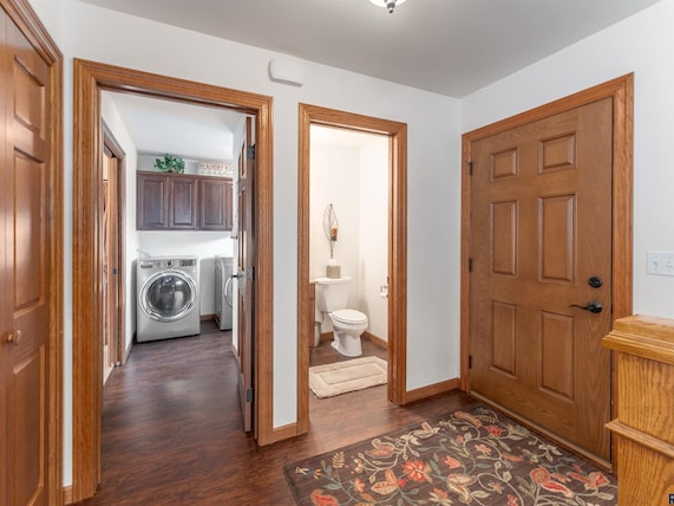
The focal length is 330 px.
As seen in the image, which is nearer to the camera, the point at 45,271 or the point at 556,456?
the point at 45,271

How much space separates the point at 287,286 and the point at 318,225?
2119mm

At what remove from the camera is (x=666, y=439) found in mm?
565

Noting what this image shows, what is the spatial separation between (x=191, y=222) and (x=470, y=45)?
151 inches

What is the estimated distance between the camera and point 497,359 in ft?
8.22

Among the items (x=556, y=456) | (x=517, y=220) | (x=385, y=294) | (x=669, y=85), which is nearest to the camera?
(x=669, y=85)

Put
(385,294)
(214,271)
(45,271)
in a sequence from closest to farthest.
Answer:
(45,271) < (385,294) < (214,271)

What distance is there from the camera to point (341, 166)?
425 centimetres

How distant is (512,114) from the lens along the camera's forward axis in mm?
2374

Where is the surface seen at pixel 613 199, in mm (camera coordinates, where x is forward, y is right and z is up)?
(1861, 1510, 295)

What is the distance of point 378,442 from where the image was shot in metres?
2.06

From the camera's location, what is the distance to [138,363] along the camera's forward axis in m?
3.25

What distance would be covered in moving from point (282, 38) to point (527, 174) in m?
1.78

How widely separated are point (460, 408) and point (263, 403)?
4.85ft

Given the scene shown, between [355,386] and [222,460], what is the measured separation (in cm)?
126

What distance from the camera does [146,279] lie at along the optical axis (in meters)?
3.88

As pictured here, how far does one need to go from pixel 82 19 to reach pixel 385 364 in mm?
3324

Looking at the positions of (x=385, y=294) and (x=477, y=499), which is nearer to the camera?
(x=477, y=499)

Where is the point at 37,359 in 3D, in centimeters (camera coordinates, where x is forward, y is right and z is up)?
(132, -125, -44)

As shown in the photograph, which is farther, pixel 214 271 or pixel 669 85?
pixel 214 271

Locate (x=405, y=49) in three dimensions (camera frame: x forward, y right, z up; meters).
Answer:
(2.04, 0.42, 1.25)

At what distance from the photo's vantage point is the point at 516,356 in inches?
93.3

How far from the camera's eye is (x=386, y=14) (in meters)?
1.73
